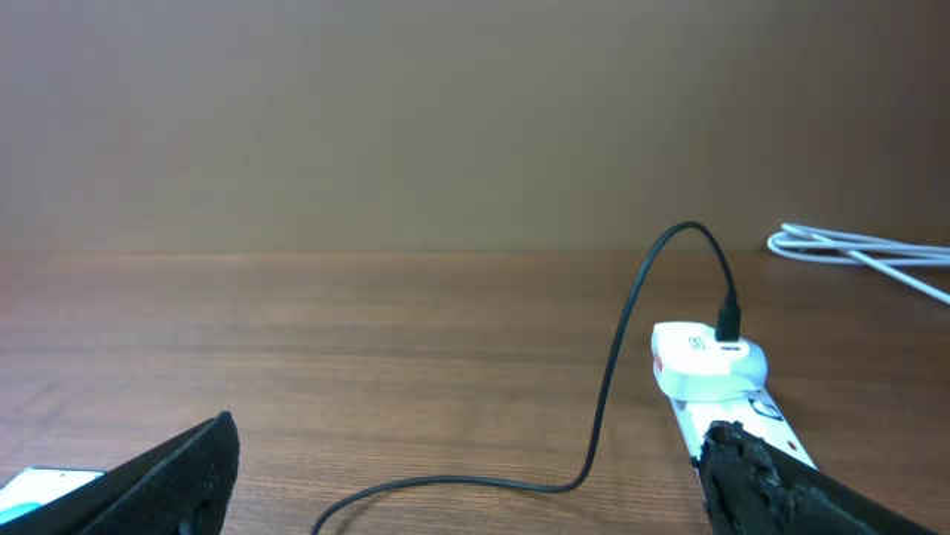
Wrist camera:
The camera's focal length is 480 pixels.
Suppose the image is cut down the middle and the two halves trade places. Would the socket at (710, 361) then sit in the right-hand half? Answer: no
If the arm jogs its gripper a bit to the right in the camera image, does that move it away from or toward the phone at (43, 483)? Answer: away from
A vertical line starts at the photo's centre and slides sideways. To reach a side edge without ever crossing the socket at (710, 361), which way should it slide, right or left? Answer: left
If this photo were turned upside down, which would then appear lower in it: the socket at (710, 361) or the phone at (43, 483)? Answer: the socket
